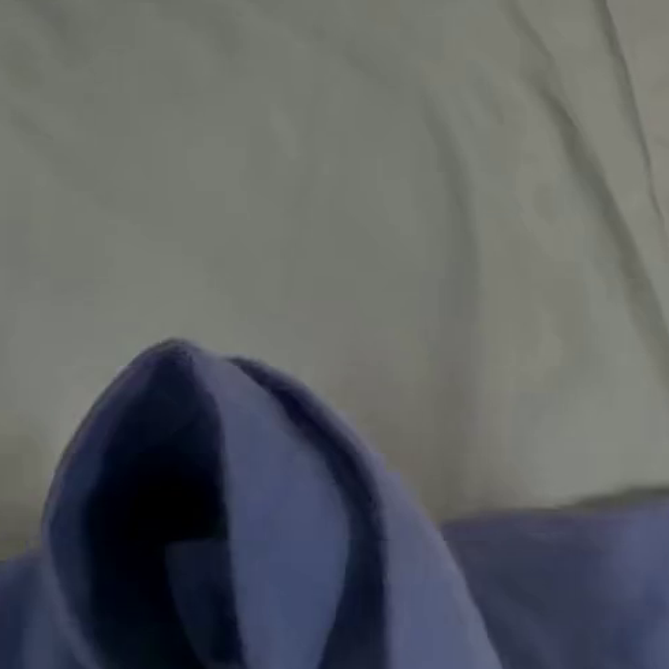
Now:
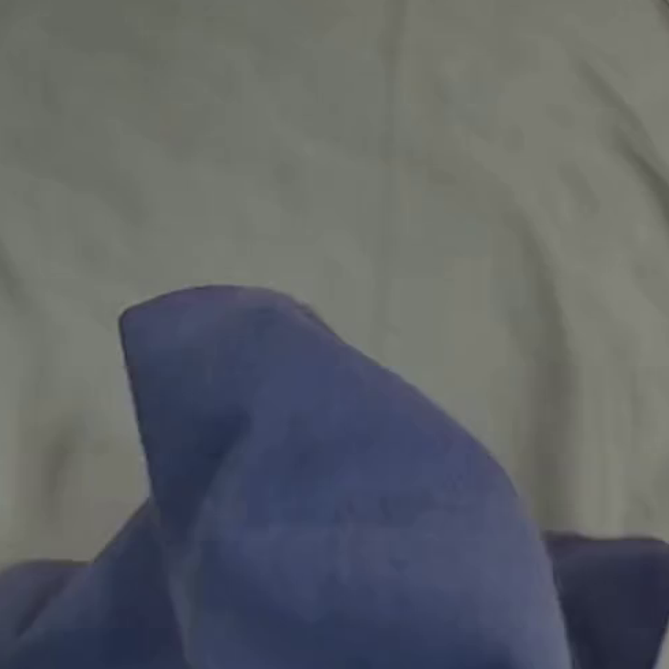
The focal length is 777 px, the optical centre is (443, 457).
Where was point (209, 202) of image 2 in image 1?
[147, 42]
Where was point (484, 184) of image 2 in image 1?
[410, 86]
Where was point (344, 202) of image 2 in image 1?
[279, 72]
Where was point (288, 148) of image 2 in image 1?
[229, 8]
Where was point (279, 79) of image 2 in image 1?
out of view
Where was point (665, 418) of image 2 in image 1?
[554, 332]
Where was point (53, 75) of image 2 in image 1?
out of view
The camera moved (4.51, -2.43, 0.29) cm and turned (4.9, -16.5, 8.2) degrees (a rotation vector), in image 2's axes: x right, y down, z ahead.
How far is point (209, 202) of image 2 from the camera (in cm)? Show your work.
Same point in image 1: (147, 42)
Lens distortion: too large to triangulate
Depth by eye ≈ 33.2 cm
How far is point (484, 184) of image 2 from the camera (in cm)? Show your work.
Same point in image 1: (410, 86)
Lens distortion: too large to triangulate
Depth by eye ≈ 37.0 cm
